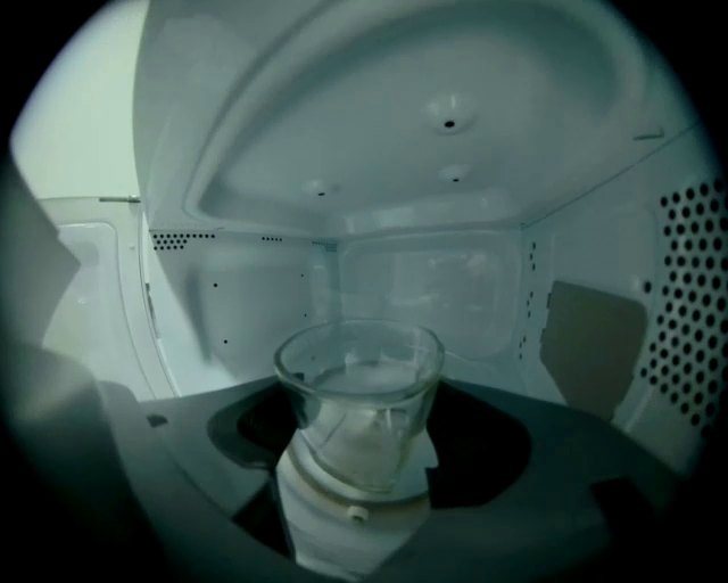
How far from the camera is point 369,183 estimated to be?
149 mm

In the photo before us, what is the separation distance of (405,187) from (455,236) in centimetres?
11.6

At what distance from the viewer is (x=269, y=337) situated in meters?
0.212

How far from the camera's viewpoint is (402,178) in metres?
0.138

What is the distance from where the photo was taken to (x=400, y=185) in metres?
0.151

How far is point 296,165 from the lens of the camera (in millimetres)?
107

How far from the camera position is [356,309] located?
0.344 meters

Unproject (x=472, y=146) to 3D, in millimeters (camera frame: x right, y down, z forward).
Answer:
(72, -96, 83)

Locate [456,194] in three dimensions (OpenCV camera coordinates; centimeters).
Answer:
(10.1, -10.6, 16.1)

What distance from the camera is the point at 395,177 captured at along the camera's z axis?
0.137 metres

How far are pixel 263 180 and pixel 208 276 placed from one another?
11.1 cm

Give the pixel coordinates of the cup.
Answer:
(360, 370)

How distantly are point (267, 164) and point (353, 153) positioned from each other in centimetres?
6.2

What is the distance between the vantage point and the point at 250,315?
18.9 centimetres
